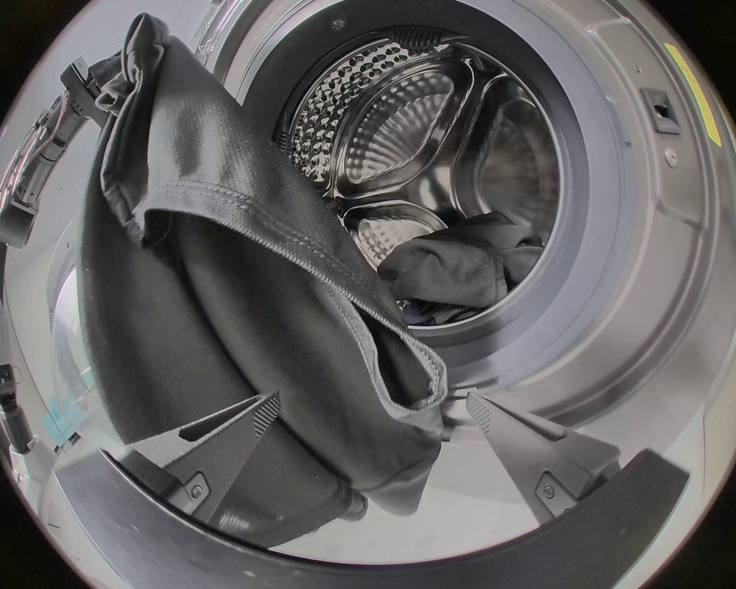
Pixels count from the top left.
I'd like the distance from the camera to point (x=422, y=275). Report lengths in m. Number only. -> 0.221
I'd like the distance from the camera to point (x=526, y=393). Report lengths in m. Number only. -> 0.103
I'd like the distance from the camera to point (x=466, y=121). Report lengths in m. Number only. -> 0.242
I'd like the distance from the camera to point (x=543, y=295). Report lengths in m. Number only. -> 0.102
I'd like the distance from the camera to point (x=525, y=271). Report lengths in m. Number only. -> 0.190
I'd like the distance from the camera to point (x=526, y=346). Report lengths in m. Number only. -> 0.093
distance camera point (x=314, y=153)
Report lengths in m. Number only. -> 0.352
Between point (x=314, y=153) and point (x=543, y=295), how far is it? Report lengths in m. Number only. -> 0.445
